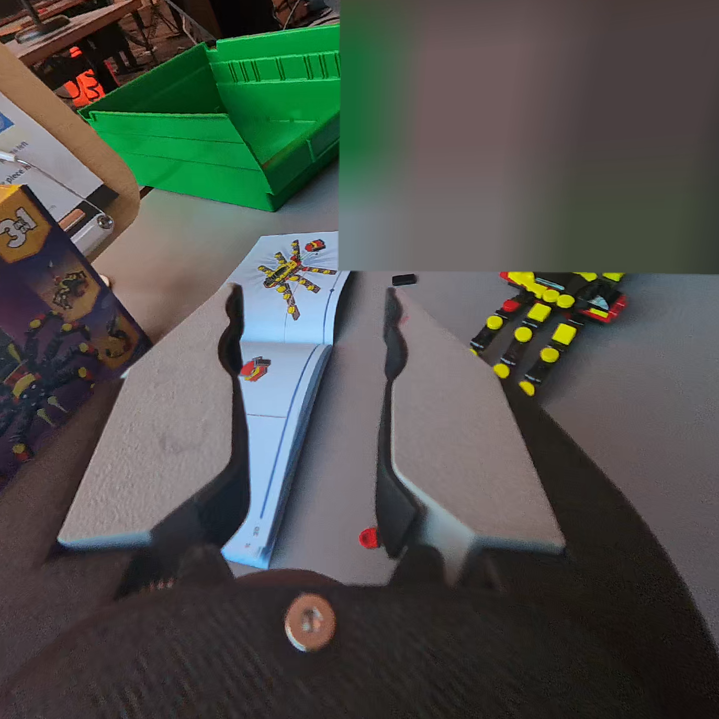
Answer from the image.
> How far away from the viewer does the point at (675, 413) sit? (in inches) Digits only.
8.5
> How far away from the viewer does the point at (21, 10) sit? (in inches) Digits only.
158.8
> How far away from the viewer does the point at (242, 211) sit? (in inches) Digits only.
16.5
